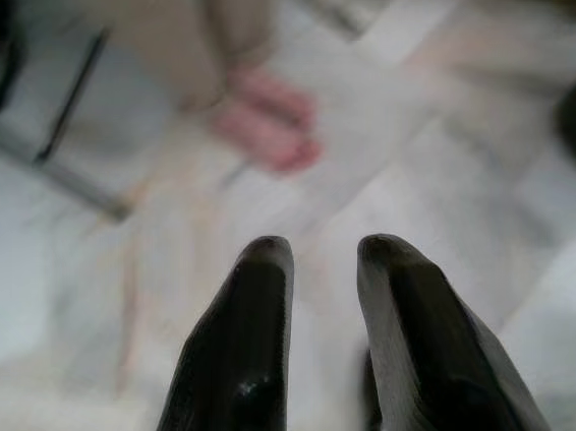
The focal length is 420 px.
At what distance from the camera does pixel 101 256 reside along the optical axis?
75.7 cm

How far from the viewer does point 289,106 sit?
784 mm

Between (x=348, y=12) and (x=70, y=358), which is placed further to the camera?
(x=348, y=12)

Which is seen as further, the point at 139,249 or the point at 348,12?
the point at 348,12

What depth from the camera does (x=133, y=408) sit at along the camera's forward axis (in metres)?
0.634

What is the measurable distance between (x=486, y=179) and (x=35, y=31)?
99.8 cm

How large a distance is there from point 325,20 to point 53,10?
0.602 metres

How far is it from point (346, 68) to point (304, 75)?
0.287ft

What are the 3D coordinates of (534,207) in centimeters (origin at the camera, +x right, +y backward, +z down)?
(47.1, -77.2, -1.4)

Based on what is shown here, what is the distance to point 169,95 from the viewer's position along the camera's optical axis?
2.824ft

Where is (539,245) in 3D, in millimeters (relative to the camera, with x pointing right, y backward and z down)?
(465, -746, 56)

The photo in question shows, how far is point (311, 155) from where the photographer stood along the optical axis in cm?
78.9

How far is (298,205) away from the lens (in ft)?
2.486

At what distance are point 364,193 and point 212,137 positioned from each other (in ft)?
1.051

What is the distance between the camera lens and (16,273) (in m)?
0.774

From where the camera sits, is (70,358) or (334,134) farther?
(334,134)

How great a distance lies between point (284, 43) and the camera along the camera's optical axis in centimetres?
87.5

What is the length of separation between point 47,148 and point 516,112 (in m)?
0.946

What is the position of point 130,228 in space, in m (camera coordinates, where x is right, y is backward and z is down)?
(-0.292, -0.774, 0.024)

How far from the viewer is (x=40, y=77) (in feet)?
2.877

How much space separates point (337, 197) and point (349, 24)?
0.398 meters
